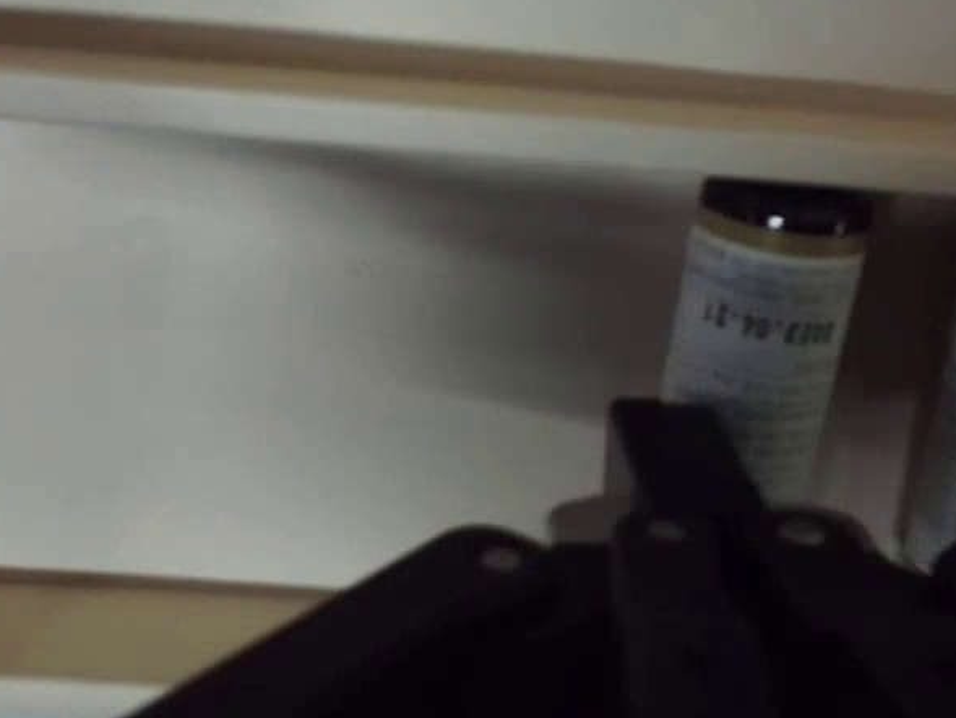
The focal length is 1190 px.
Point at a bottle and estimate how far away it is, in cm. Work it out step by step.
Position in the image: (776, 247)
Edges: (674, 317), (839, 354)
Size in pixels = sqrt((839 - 674)^2 + (354 - 317)^2) = 169 px
Real size ≈ 2.3 cm
Depth = focal length * real size / size in pixels = 1190 * 2.3 / 169 = 16.2 cm
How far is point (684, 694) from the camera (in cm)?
9.3
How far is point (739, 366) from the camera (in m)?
0.162
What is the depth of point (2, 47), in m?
0.163
